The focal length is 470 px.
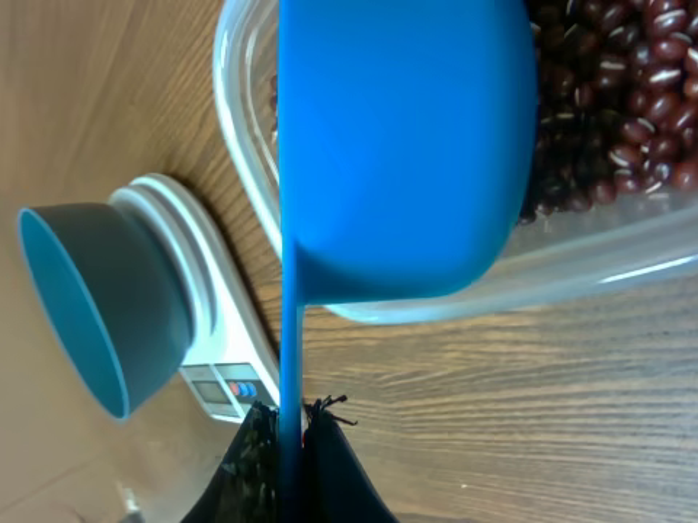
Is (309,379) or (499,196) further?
(309,379)

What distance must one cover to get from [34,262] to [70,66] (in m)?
0.20

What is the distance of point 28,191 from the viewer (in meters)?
0.70

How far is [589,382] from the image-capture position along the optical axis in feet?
0.62

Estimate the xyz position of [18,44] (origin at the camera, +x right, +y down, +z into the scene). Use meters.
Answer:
(-0.375, -0.247, 0.497)

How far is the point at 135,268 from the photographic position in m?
0.29

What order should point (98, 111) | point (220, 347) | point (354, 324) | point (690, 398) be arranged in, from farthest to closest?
point (98, 111) → point (220, 347) → point (354, 324) → point (690, 398)

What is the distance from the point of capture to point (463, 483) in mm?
259

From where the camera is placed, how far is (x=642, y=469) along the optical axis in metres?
0.19

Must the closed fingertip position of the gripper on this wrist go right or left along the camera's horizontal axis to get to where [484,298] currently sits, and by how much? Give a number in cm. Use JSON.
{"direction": "right", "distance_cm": 4.3}

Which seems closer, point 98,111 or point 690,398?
point 690,398

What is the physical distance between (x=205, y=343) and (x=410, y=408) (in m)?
0.18

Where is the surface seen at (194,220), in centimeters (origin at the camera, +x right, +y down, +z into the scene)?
(-10.6, -2.8, 31.5)

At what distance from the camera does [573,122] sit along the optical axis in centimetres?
12.5

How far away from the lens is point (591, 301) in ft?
0.59

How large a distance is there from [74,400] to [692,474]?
1.02 m

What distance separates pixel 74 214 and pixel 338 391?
0.20 m

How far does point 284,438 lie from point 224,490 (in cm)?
1.6

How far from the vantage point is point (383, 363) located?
0.27 meters

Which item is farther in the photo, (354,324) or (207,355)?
(207,355)

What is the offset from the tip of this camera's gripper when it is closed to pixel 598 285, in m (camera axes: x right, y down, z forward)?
(0.060, -0.029, 0.006)

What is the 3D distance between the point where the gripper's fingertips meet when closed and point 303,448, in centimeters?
2.0

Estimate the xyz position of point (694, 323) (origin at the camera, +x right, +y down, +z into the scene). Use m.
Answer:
(0.109, 0.020, 0.160)

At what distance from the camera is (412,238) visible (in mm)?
92

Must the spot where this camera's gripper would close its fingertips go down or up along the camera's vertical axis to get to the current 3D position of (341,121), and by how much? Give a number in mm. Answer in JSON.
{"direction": "up", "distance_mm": 60}

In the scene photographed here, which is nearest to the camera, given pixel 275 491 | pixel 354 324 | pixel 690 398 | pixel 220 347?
pixel 275 491

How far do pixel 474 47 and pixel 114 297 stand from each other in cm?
24.9
